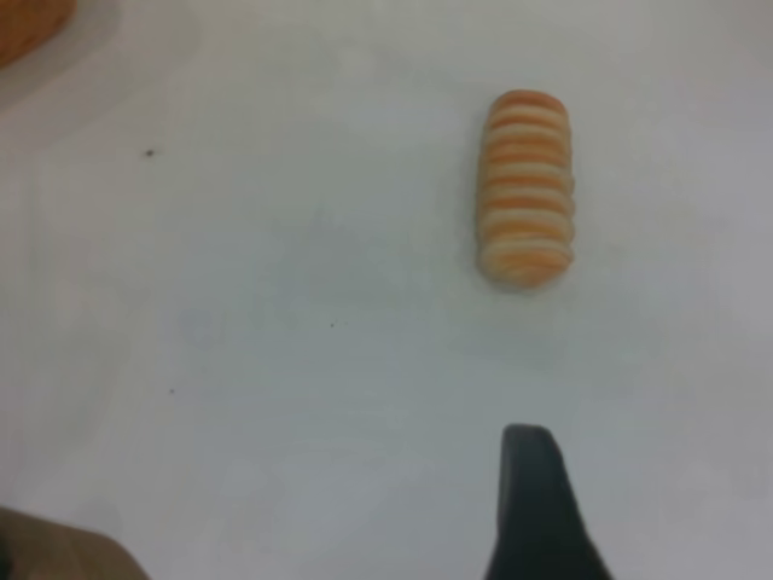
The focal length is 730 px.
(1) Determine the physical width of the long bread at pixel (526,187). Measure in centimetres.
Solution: Approximately 6.3 centimetres
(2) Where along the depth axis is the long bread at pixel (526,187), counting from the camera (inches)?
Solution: Approximately 18.4 inches
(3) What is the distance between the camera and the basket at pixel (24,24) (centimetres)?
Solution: Approximately 50.4 centimetres
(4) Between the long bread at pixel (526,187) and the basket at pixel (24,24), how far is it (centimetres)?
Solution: Approximately 35.6 centimetres
